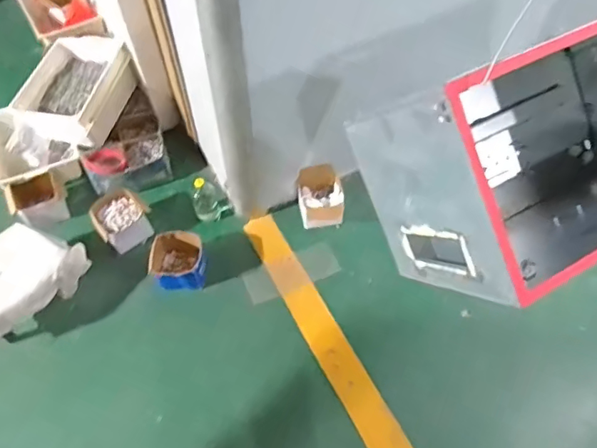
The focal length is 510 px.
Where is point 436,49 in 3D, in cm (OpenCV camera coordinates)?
(42.0, -53.2, 154.7)

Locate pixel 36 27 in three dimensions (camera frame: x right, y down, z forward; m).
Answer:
(-1.069, -0.801, 2.087)

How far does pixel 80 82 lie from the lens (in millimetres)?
1817

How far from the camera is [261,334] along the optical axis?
1517 millimetres

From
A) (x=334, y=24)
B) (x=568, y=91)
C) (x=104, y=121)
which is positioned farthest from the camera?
(x=104, y=121)

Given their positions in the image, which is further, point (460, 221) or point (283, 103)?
point (283, 103)

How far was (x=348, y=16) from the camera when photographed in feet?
4.615

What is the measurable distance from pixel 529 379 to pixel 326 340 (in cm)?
61.4

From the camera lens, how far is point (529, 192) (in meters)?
1.040

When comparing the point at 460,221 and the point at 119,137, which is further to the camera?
the point at 119,137

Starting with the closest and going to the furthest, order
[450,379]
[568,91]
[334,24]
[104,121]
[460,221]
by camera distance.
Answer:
[460,221]
[568,91]
[334,24]
[450,379]
[104,121]

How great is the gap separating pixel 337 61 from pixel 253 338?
0.848 m

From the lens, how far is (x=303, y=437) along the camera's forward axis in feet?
4.302

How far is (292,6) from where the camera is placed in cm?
135.4

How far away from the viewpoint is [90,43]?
1.895 meters

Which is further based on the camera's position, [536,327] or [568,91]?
[536,327]

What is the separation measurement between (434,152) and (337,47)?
0.863 meters

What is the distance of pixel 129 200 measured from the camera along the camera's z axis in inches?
64.63

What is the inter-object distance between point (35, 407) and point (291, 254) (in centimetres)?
82.8

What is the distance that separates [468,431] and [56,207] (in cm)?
148.3

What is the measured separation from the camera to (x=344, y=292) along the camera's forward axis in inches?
63.20

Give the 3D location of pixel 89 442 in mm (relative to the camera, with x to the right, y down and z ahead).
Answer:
(-563, 589, 1379)

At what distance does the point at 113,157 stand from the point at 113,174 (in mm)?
58
